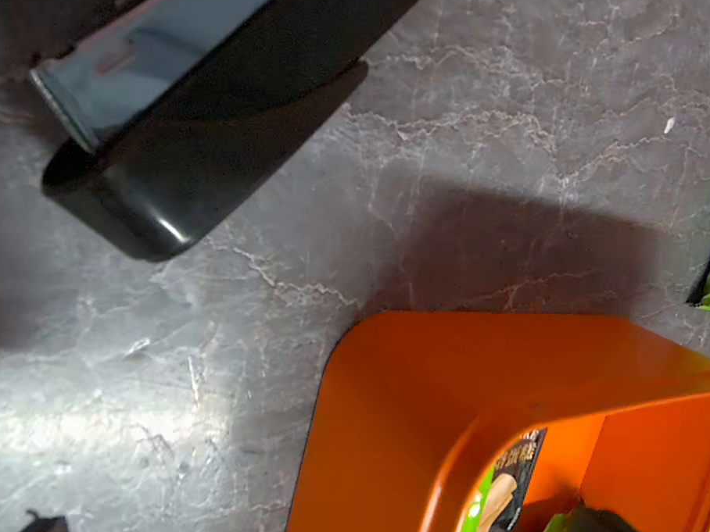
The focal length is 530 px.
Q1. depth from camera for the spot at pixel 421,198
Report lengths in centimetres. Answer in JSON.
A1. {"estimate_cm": 17.0}

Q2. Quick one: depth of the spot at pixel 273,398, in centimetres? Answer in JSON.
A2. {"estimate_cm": 16.2}

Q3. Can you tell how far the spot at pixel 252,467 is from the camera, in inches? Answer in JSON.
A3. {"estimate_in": 6.5}

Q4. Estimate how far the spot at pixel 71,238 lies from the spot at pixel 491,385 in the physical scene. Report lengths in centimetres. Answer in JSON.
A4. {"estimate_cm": 11.1}

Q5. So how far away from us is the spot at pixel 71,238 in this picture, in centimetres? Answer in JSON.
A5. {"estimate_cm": 11.4}

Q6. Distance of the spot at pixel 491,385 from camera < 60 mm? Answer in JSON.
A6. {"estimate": false}

